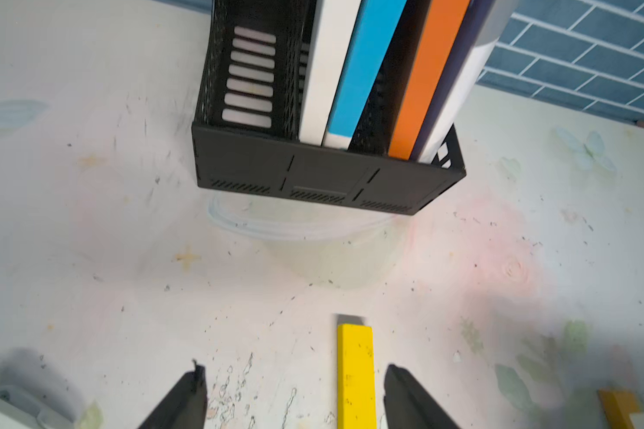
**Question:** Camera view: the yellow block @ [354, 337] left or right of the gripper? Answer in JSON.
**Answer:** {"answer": "right"}

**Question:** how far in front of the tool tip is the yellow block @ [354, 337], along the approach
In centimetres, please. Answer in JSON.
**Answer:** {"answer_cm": 12.3}

